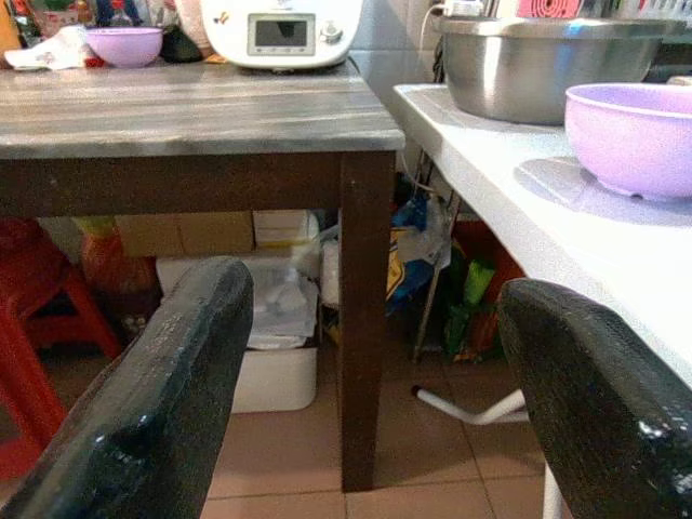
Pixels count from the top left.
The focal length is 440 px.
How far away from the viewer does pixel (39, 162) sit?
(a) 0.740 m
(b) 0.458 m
(b)
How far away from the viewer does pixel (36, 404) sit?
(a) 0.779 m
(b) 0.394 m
(a)
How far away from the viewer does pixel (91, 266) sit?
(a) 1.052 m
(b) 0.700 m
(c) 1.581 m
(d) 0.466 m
(a)
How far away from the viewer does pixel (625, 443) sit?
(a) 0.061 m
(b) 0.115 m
(a)
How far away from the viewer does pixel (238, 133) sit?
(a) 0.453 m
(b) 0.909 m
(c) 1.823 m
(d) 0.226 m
(a)
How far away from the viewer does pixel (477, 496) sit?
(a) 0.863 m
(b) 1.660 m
(a)
